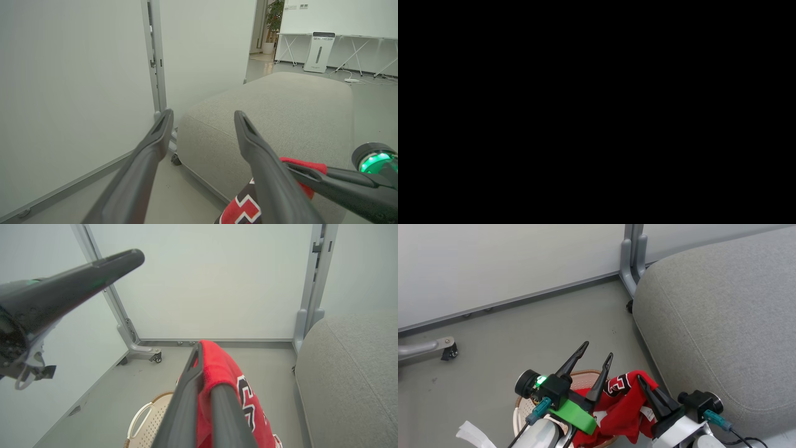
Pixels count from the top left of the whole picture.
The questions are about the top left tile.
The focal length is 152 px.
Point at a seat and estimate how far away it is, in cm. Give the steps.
Pixel: (279, 103)
Endpoints: (178, 156), (353, 111)
Size in the image = √((353 - 178)² + (156 - 111)²) = 181 px
Physical size ≈ 71.7 cm
Distance = focal length × physical size / size in the image = 152 × 71.7 / 181 = 60.2 cm
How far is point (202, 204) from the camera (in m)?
0.572
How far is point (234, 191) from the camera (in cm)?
44.5
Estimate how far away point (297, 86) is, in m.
0.782
